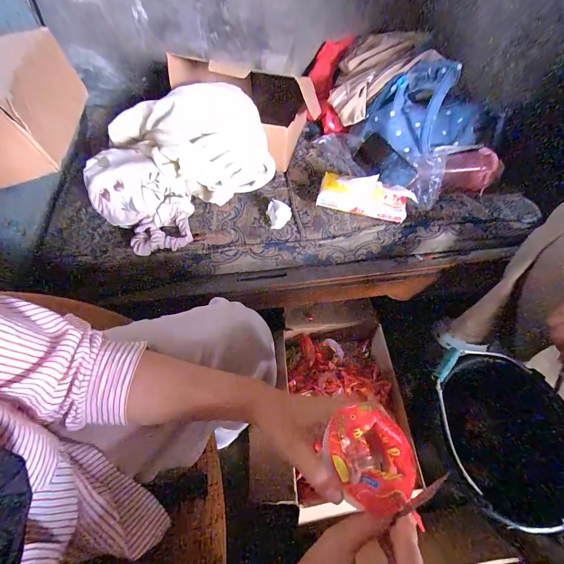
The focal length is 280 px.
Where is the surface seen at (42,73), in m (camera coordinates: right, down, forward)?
(-0.417, -0.364, 0.493)

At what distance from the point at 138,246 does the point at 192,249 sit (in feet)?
0.289

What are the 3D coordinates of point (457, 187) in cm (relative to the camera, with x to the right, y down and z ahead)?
(39.1, -21.2, 63.1)

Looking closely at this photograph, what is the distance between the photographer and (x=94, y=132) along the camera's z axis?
600mm

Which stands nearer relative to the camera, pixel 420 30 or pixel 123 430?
pixel 123 430

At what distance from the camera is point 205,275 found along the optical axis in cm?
54.4

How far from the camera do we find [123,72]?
0.678 meters

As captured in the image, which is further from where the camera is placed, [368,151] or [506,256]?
[368,151]

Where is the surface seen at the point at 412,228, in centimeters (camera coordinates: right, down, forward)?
(26.4, -10.7, 57.0)

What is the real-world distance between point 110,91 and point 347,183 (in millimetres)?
664

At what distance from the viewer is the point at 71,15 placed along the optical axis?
1.996ft

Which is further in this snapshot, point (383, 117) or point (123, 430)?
point (383, 117)

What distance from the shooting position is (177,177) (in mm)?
478

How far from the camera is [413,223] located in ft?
1.868

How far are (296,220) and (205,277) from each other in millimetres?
213

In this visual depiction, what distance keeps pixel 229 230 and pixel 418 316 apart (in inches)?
18.03

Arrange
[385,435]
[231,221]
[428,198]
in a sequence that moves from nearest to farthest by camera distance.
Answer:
[385,435], [231,221], [428,198]

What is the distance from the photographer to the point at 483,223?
60.3cm

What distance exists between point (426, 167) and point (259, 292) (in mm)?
456

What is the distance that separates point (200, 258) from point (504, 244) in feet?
2.085

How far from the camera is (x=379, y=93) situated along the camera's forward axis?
2.161 feet

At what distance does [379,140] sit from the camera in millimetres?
688

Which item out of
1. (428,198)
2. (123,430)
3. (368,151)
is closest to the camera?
(123,430)
